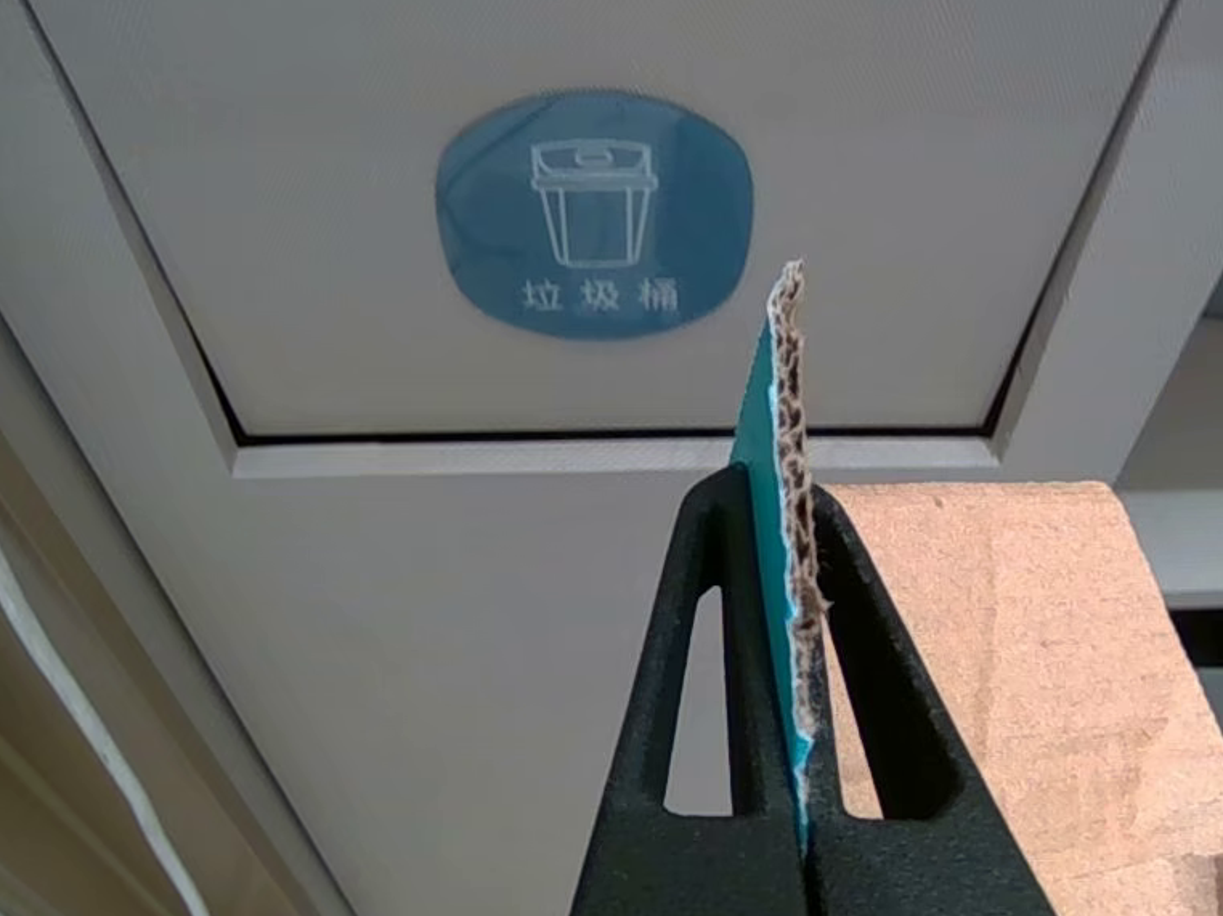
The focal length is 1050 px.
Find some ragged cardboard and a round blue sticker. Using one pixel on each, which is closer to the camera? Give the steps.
Ragged cardboard: pixel (1007, 560), depth ≈ 15.8 cm
Round blue sticker: pixel (593, 194), depth ≈ 32.2 cm
Compare the depths: 15.8 < 32.2
Answer: ragged cardboard
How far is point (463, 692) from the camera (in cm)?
54.7
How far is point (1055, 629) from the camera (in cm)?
15.2
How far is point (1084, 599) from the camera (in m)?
0.156
